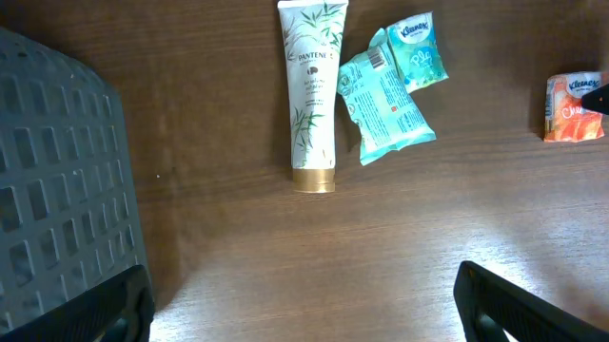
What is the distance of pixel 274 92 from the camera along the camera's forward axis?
1.189ft

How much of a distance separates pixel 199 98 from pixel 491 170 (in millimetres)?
365

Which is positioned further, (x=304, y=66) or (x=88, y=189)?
(x=304, y=66)

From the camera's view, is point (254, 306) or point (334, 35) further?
point (254, 306)

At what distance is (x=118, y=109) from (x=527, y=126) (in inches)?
19.08

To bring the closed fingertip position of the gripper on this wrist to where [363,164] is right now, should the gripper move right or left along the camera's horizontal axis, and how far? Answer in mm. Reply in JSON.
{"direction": "right", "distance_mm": 69}

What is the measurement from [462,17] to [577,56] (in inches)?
5.66

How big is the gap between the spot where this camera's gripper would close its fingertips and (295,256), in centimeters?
30.8

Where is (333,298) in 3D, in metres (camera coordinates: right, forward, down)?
(0.037, 0.403, 0.167)

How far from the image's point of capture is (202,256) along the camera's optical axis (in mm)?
393

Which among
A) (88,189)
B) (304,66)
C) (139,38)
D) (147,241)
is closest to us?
(88,189)

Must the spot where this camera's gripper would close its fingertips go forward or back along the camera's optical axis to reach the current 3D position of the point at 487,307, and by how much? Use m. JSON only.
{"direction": "back", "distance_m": 0.017}

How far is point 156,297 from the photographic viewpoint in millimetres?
401

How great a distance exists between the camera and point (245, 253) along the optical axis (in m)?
0.393

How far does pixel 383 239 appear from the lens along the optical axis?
1.284ft

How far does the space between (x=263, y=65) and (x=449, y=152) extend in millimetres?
246

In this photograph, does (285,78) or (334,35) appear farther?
(285,78)

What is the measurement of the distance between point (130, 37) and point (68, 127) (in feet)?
0.508

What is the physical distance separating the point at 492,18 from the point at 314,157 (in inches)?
10.32

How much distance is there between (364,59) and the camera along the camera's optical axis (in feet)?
1.073

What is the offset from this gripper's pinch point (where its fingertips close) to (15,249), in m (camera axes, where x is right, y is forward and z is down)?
(-0.177, 0.093, 0.014)

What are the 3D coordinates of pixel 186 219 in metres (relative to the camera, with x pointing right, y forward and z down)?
(-0.148, 0.386, 0.061)

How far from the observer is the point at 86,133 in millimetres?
275

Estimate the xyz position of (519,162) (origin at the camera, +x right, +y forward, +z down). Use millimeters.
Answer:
(263, 377, -11)

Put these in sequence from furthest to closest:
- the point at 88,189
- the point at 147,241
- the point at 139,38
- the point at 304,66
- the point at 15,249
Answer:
1. the point at 147,241
2. the point at 139,38
3. the point at 304,66
4. the point at 88,189
5. the point at 15,249

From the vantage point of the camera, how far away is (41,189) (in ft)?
0.704

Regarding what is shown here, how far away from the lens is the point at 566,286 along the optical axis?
1.322 ft
